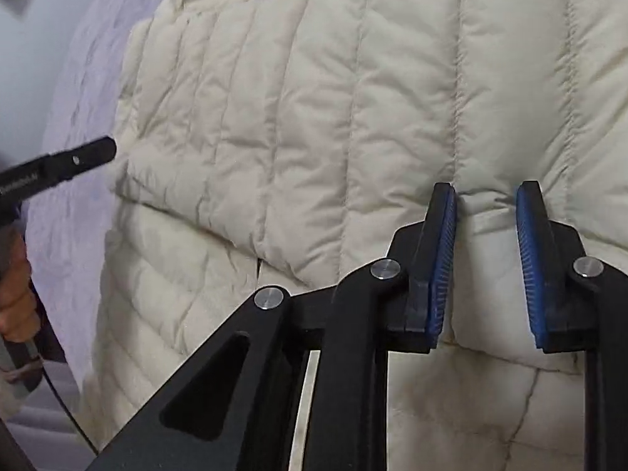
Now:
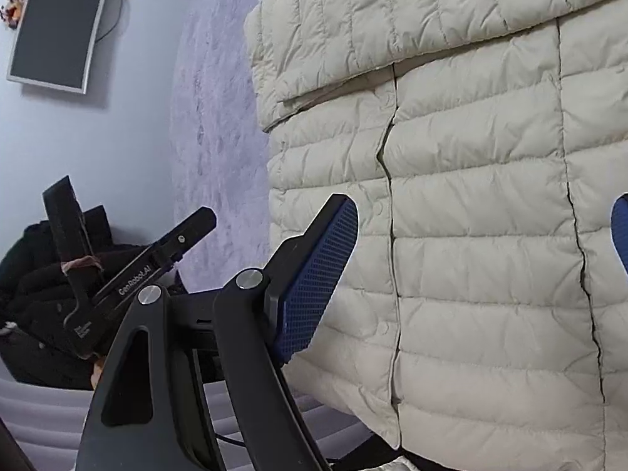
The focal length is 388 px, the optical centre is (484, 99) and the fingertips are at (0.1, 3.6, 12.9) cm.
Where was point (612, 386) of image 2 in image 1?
out of view
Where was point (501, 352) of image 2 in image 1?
out of view
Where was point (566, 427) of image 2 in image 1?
out of view
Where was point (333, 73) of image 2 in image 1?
[181, 205]
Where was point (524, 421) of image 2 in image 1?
out of view
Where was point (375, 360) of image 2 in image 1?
out of view
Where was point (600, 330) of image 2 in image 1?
out of view
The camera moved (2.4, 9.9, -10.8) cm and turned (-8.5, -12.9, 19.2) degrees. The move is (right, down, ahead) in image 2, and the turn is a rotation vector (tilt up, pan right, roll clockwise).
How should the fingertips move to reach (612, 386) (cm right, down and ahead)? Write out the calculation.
In image 1: out of view, so can't triangulate
Depth ≈ 15.7 cm
Right of the camera ≈ 6.9 cm
Down from the camera ≈ 15.4 cm
Offset = (right, down, depth) - fingertips = (6.9, 15.4, 15.7) - (0.1, 3.6, 12.9) = (6.8, 11.8, 2.8) cm
If I closed now, would that point be between the fingertips? no
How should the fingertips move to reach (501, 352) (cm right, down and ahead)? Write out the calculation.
In image 1: out of view, so can't triangulate
Depth ≈ 19.4 cm
Right of the camera ≈ 1.0 cm
Down from the camera ≈ 15.0 cm
Offset = (right, down, depth) - fingertips = (1.0, 15.0, 19.4) - (0.1, 3.6, 12.9) = (0.9, 11.4, 6.5) cm
If I closed now, would that point be between the fingertips? no
